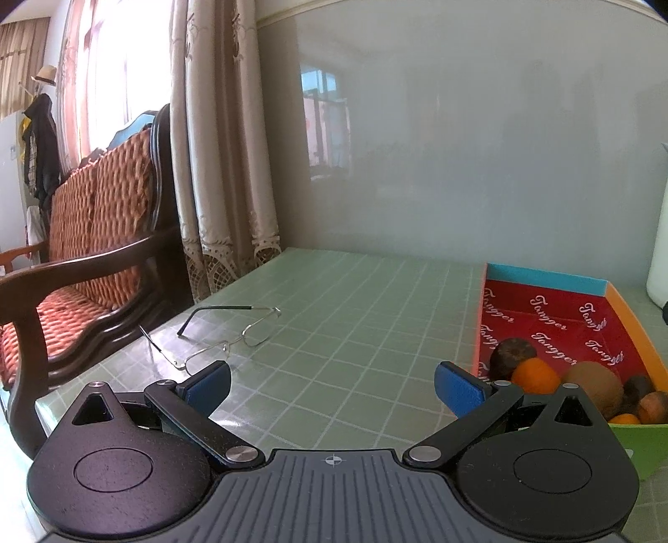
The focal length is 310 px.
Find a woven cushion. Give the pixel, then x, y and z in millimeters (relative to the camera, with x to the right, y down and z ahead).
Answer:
(120, 287), at (-600, -4, 729)

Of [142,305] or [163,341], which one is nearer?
[163,341]

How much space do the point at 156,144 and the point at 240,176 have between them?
25.5 centimetres

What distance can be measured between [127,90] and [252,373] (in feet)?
4.558

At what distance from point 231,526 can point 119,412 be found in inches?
2.07

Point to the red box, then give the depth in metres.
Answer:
(555,318), 0.305 metres

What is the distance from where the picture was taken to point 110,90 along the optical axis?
38.32 inches

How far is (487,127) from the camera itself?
0.416 metres

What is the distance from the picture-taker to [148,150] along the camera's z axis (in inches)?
24.27

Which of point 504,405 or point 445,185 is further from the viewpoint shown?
point 445,185

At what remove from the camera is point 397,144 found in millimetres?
500

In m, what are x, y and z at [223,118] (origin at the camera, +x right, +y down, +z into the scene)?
(-0.220, -0.340, 0.532)

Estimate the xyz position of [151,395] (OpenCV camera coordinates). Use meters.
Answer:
(-0.057, 0.033, 0.081)

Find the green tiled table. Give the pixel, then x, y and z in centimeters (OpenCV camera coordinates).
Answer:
(355, 318), at (2.4, 3.3, 35.2)

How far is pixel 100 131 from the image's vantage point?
43.63 inches

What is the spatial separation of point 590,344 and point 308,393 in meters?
0.298

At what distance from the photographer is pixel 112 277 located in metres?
0.740

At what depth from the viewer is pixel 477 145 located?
0.436 meters

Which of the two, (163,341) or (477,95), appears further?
(477,95)

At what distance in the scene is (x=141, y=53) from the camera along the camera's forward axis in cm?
81.6

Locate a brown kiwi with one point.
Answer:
[593, 386]
